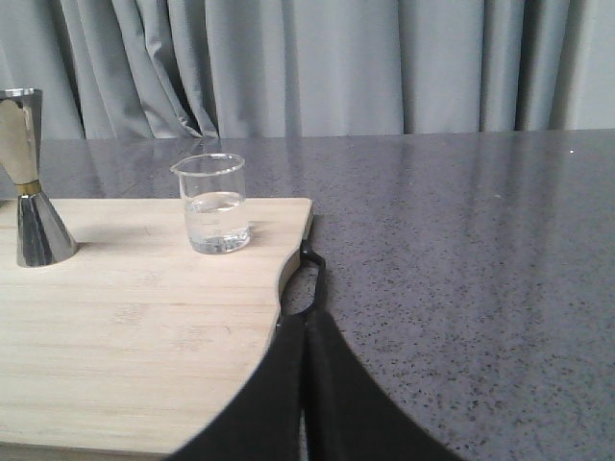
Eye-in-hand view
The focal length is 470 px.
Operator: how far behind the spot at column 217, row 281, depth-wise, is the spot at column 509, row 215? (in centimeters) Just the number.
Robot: 12.3
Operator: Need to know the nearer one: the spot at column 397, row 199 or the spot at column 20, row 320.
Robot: spot at column 20, row 320
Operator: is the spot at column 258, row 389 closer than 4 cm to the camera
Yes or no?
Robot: no
